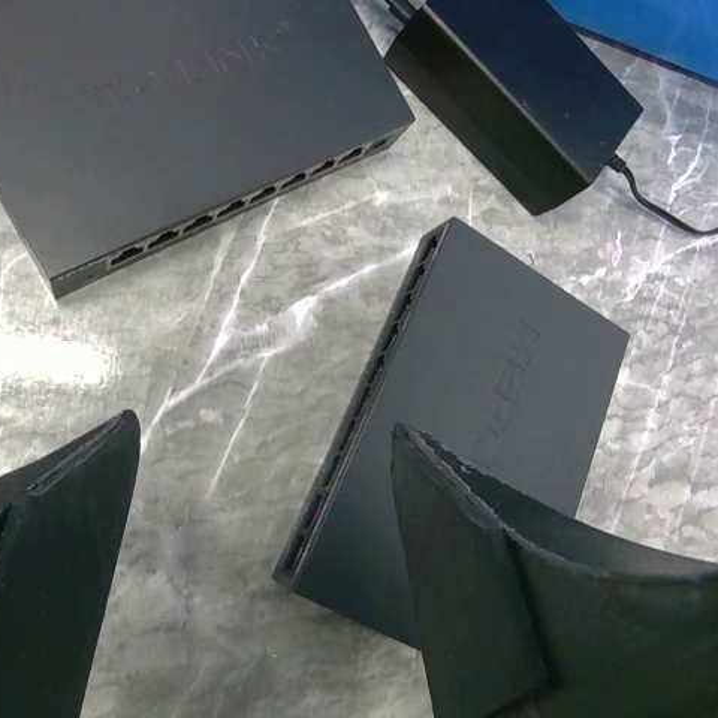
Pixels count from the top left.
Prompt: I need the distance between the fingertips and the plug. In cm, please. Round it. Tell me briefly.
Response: The plug sits 19 centimetres from the gripper's fingertips.

